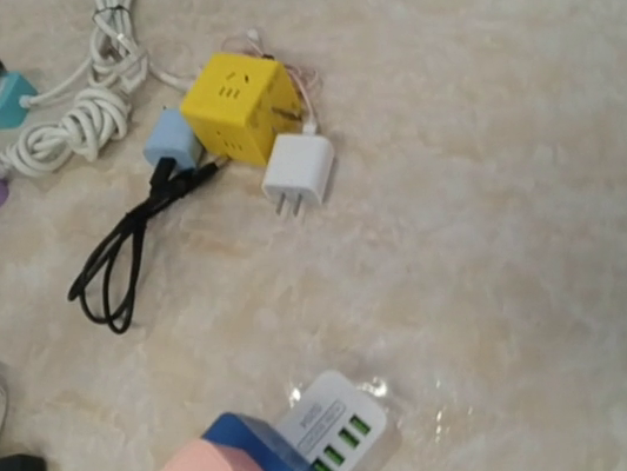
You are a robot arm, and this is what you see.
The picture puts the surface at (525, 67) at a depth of 43 centimeters.
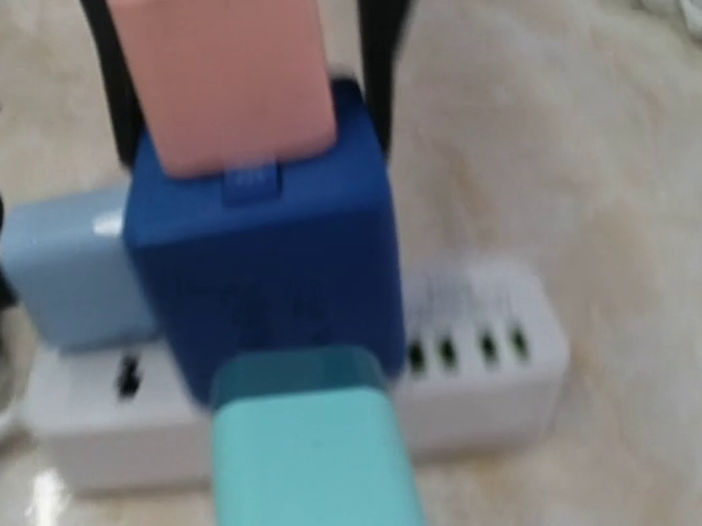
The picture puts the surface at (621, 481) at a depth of 21 centimeters.
